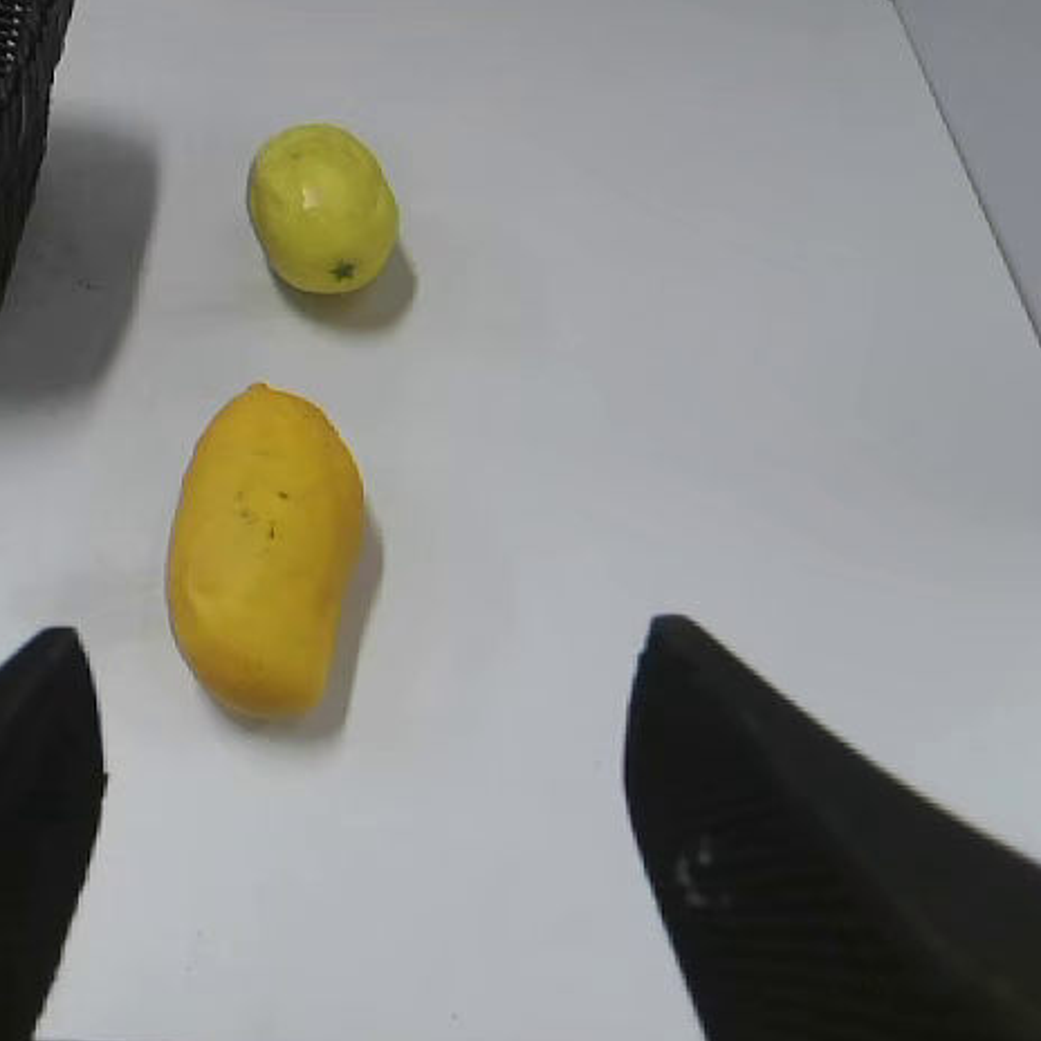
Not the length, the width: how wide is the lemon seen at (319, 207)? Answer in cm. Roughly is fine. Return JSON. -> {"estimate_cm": 6}
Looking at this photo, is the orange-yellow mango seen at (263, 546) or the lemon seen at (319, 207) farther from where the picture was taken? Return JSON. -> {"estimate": "lemon"}
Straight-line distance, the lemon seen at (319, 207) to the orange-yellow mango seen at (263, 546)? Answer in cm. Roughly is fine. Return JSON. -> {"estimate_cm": 15}
